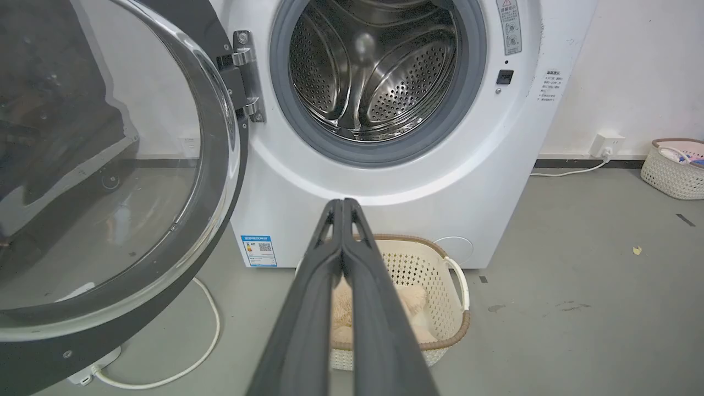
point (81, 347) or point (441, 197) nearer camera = point (81, 347)
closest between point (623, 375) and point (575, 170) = point (623, 375)
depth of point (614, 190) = 38.3 in
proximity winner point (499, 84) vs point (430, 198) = point (499, 84)
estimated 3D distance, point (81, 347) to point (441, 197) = 22.1 in
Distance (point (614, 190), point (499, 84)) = 37.4 in
